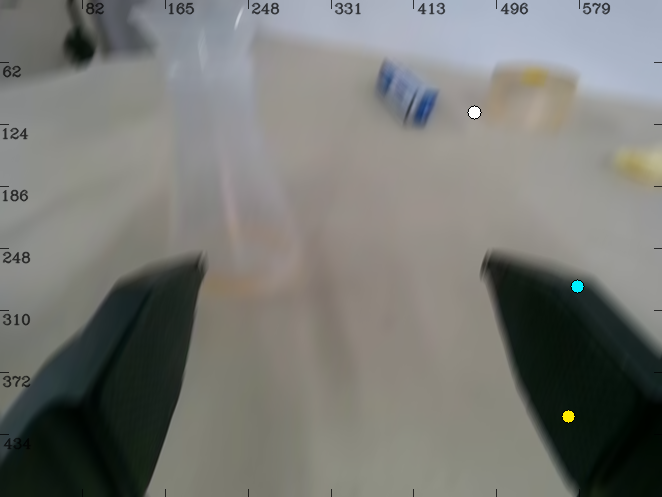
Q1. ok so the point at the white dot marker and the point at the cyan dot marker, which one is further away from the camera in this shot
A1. point at the white dot marker

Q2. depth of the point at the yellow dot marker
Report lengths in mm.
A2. 69

